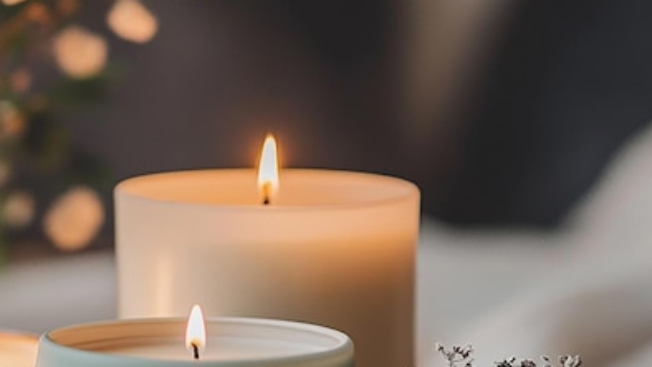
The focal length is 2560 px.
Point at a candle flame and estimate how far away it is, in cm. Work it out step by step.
Position in the image: (268, 171)
Edge pixels: (267, 204), (270, 134)
Size in pixels = √((270 − 267)² + (204 − 134)²) = 70 px
True size ≈ 2.3 cm
Depth = focal length × true size ÷ size in pixels = 2560 × 2.3 ÷ 70 = 84.1 cm
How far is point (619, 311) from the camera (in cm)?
100.9
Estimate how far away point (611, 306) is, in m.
1.010
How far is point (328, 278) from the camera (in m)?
0.784
